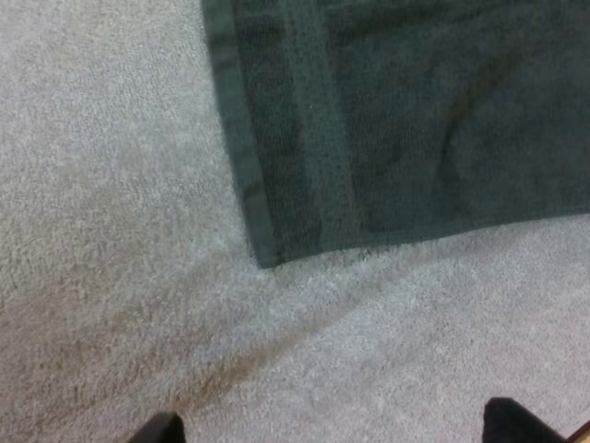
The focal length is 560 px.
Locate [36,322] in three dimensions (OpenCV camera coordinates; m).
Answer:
(-0.143, 0.049, 0.302)

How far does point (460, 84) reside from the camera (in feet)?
1.126

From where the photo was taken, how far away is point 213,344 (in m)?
0.316

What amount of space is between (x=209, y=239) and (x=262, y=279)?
1.48 inches

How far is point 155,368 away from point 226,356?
39mm

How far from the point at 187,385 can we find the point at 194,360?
0.55 inches

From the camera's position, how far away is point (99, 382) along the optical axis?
30.7 cm

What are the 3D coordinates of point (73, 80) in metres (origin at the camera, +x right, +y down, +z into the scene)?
(-0.126, -0.082, 0.309)

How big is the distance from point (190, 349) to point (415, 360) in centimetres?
13.1

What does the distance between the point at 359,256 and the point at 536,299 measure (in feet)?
0.375

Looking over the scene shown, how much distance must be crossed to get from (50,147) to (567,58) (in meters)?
0.311

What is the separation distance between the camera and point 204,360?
0.315 metres

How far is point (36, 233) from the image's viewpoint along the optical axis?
0.993ft

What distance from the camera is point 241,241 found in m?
0.321

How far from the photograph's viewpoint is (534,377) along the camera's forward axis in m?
0.345

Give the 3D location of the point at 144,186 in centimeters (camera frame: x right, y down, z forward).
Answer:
(-9.0, -2.5, 31.4)

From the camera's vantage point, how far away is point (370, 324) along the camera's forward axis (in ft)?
1.088

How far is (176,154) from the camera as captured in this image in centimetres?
31.8
